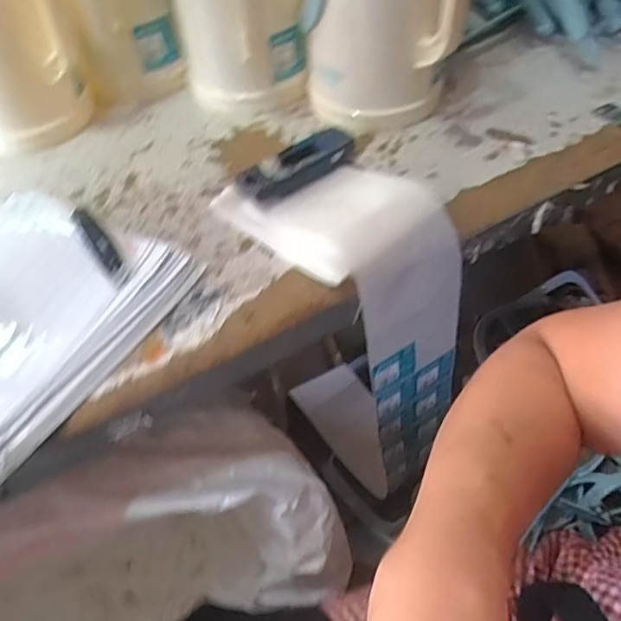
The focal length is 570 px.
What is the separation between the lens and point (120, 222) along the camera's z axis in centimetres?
56.5

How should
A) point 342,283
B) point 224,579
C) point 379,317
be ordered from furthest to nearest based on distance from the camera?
point 224,579, point 379,317, point 342,283

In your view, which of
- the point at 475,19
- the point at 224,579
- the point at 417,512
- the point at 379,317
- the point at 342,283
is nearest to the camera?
the point at 417,512

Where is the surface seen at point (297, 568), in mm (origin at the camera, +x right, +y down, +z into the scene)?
(-13, 249, 549)

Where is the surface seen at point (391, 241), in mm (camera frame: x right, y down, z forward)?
(69, -58, 482)

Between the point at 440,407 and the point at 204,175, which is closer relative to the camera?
the point at 204,175

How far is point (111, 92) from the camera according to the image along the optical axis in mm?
701

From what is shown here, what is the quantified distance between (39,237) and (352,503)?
599mm

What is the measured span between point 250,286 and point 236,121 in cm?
28.0

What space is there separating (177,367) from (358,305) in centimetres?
16.5

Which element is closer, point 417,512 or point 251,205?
point 417,512

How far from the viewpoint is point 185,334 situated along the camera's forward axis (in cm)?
46.2

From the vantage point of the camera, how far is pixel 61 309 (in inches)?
18.38

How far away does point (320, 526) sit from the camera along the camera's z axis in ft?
1.833

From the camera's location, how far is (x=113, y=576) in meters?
0.691

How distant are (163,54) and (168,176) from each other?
0.619 feet

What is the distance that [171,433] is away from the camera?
1.889 feet

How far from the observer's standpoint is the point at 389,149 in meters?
0.607

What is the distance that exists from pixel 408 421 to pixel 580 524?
36.1 cm

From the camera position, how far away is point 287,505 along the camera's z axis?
0.527m

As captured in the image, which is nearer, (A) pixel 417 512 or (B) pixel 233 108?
(A) pixel 417 512

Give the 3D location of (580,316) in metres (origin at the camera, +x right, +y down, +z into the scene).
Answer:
(0.158, 0.004, 0.331)

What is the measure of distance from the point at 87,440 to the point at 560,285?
3.264 feet
